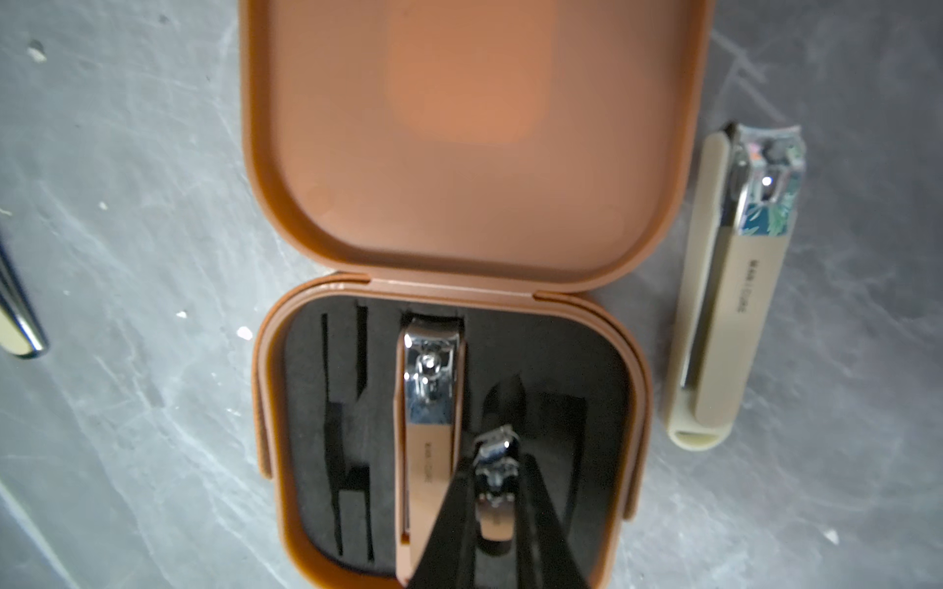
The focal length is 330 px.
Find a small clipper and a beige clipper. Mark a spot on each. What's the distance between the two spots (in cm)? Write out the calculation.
Small clipper: at (495, 489), depth ≈ 8.8 cm
Beige clipper: at (734, 286), depth ≈ 8.6 cm
Difference across the image ≈ 8.0 cm
Depth difference = 8.8 - 8.6 = 0.2 cm
Distance = √(difference across the image² + depth difference²) = √(8.0² + 0.2²) = 8.0 cm
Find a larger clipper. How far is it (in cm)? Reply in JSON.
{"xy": [431, 409], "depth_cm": 9.1}
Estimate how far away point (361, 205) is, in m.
0.081
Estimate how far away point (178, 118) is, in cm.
9.5
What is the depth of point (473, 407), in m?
0.096
